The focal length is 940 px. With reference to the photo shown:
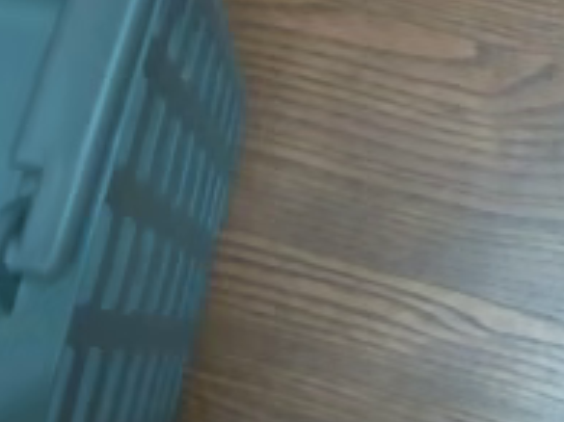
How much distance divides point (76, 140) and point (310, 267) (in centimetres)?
28.2

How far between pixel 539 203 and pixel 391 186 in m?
0.07

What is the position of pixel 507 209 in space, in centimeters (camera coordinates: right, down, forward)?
(10.9, 0.0, 44.5)

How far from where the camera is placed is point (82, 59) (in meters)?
0.18

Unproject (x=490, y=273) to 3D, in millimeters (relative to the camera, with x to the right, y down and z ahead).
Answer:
(100, 30, 441)

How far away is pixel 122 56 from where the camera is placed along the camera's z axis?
7.30 inches

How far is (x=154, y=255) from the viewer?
32.0cm

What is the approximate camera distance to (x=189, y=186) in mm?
348

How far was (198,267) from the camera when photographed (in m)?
0.41

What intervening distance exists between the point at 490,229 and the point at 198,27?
19.7cm

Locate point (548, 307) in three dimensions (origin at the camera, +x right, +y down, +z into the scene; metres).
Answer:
(0.126, 0.046, 0.433)

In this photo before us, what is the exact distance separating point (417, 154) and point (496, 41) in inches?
2.78

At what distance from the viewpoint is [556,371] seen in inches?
16.84

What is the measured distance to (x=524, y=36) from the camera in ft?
1.50

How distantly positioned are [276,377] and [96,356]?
0.19 metres

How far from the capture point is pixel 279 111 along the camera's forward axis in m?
0.47

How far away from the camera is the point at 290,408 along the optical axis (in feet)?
1.47

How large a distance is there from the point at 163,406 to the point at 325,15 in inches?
8.11
